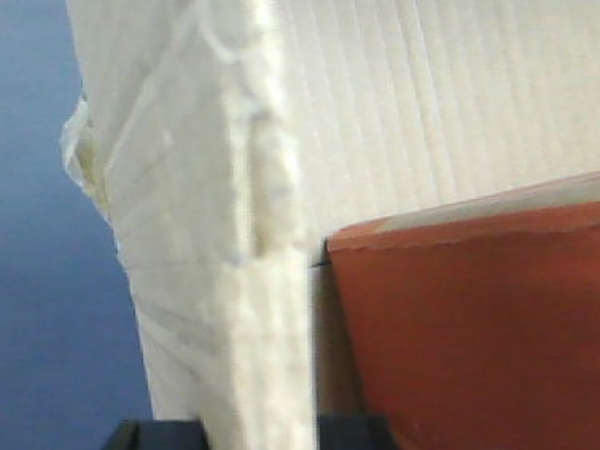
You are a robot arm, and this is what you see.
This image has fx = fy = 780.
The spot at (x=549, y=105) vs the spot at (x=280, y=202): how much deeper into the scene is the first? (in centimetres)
22.3 cm.
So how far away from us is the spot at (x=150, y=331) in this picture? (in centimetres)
16.3 cm.
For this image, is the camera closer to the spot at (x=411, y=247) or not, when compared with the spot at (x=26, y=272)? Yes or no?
Yes.
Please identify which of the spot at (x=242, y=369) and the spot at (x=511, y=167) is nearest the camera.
The spot at (x=242, y=369).
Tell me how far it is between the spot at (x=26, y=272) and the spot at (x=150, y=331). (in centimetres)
41.5 cm.
